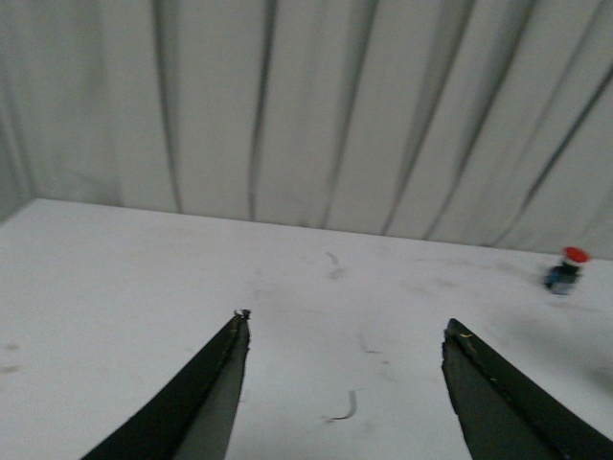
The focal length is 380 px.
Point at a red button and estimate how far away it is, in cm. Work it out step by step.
Position in the image: (567, 269)
Edge pixels: (552, 292), (580, 248)
Size in pixels = sqrt((580 - 552)^2 + (292 - 248)^2) = 52 px
True size ≈ 8.2 cm
Depth = focal length * true size / size in pixels = 380 * 8.2 / 52 = 59.9 cm
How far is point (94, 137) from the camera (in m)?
0.582
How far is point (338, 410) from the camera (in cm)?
39.3
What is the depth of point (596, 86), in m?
0.527
